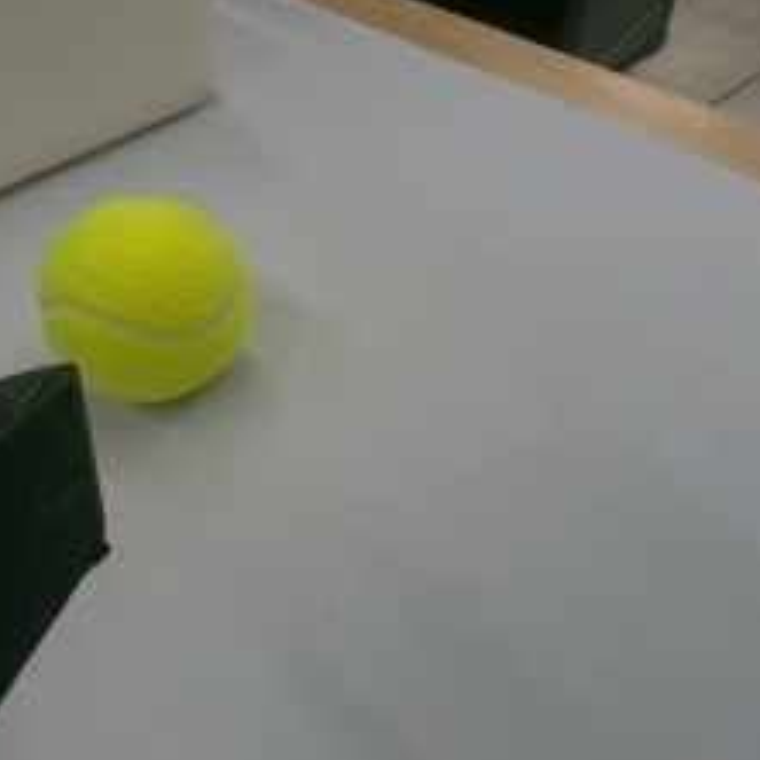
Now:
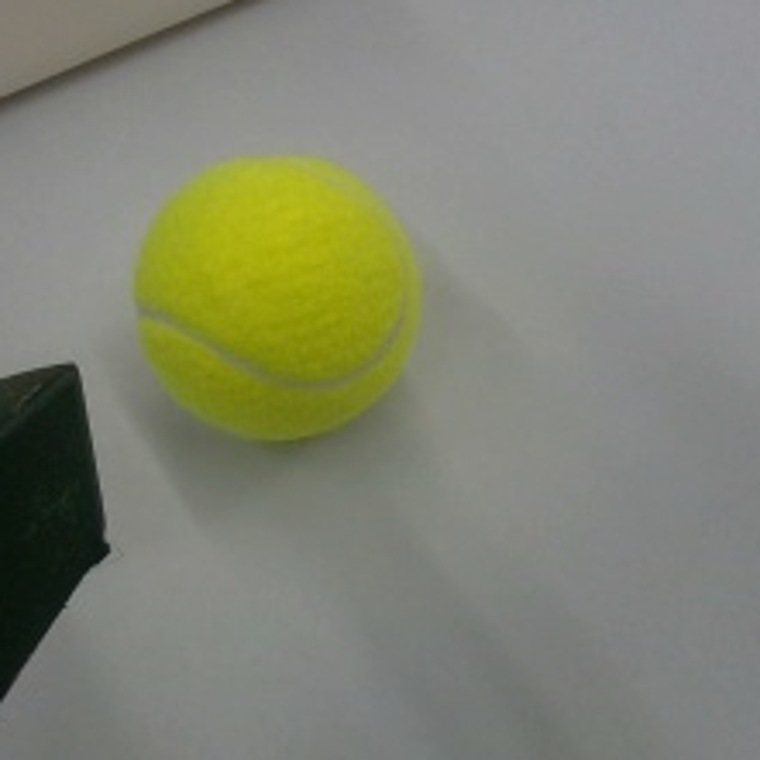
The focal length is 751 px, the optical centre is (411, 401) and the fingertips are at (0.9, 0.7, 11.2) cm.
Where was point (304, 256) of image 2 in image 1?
[153, 245]
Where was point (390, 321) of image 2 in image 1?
[223, 291]
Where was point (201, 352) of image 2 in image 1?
[86, 320]
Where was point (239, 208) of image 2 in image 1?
[105, 221]
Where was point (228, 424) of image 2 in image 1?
[113, 381]
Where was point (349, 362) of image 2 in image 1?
[194, 320]
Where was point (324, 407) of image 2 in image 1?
[181, 358]
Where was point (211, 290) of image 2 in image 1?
[89, 273]
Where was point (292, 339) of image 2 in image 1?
[150, 300]
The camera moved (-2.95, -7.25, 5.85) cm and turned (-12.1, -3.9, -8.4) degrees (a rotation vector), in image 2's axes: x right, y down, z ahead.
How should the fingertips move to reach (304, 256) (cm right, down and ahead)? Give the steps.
Match in image 1: (153, 245)
Lens distortion: small
Corrected for the turn = (153, 245) rotated by (12.1, 3.9, 8.4) degrees = (231, 39)
Disparity in y = 39 - 256 = -217 px
Pixels from centre = 39 - 401 = -362 px
Depth = (focal length · move down - pixels from centre · move ahead) / disparity = (751 · (-7.25) - (-362) · 5.85) / (-217) = (-5444.75 - (-2117.7)) / (-217) = -3327.05 / (-217) = 15.3 cm
Right of the camera = (x - centre x) · depth / focal length = (304 - 411) · 15.3 / 751 = -2.2 cm
Down from the camera = (y - centre y) · depth / focal length = (256 - 401) · 15.3 / 751 = -3.0 cm
From the fingertips = (right, down, depth) - fingertips = (-2.2, -3.0, 15.3) - (0.9, 0.7, 11.2) = (-3.1, -3.7, 4.1) cm
Between the fingers? no
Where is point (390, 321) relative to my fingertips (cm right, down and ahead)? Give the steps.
Match in image 1: (223, 291)
Lens distortion: small
Corrected for the turn = (223, 291) rotated by (12.1, 3.9, 8.4) degrees = (298, 100)
Disparity in y = 100 - 321 = -221 px
Pixels from centre = 100 - 401 = -301 px
Depth = (focal length · move down - pixels from centre · move ahead) / disparity = (751 · (-7.25) - (-301) · 5.85) / (-221) = (-5444.75 - (-1760.85)) / (-221) = -3683.9 / (-221) = 16.7 cm
Right of the camera = (x - centre x) · depth / focal length = (390 - 411) · 16.7 / 751 = -0.5 cm
Down from the camera = (y - centre y) · depth / focal length = (321 - 401) · 16.7 / 751 = -1.8 cm
From the fingertips = (right, down, depth) - fingertips = (-0.5, -1.8, 16.7) - (0.9, 0.7, 11.2) = (-1.4, -2.5, 5.5) cm
Between the fingers? no
